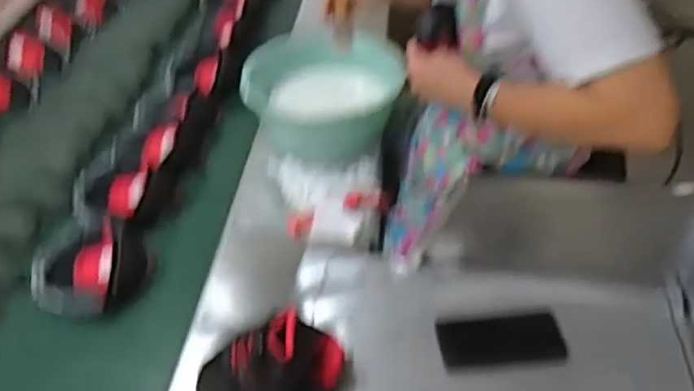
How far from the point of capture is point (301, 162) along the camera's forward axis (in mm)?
1184

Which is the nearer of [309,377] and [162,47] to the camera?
[309,377]

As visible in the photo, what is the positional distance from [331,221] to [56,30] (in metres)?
1.006

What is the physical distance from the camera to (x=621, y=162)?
0.972 m

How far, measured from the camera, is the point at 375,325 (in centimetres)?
90.0

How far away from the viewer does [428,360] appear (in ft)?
2.779

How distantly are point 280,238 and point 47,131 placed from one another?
574 mm

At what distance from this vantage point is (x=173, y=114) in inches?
51.12

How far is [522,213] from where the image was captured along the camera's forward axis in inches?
39.80

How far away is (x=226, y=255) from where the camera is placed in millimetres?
1032

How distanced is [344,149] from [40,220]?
55.3 cm

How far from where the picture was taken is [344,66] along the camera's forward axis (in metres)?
1.317

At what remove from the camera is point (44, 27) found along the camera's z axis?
5.202 feet

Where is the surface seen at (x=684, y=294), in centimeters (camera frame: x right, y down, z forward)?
(47.6, 14.0, 90.4)

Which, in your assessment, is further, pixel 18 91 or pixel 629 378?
pixel 18 91

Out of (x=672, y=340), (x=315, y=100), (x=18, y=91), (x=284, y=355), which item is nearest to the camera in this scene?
(x=284, y=355)

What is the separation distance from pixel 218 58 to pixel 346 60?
32.8cm

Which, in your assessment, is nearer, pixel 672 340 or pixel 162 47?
pixel 672 340

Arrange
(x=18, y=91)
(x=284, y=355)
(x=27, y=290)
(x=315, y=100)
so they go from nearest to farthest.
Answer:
(x=284, y=355), (x=27, y=290), (x=315, y=100), (x=18, y=91)

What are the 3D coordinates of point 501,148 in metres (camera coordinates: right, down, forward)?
(0.221, -0.067, 0.910)

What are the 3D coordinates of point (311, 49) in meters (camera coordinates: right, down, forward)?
(-0.075, -0.311, 1.347)

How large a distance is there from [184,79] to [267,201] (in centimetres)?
48.1

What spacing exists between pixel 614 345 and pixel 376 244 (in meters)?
0.382
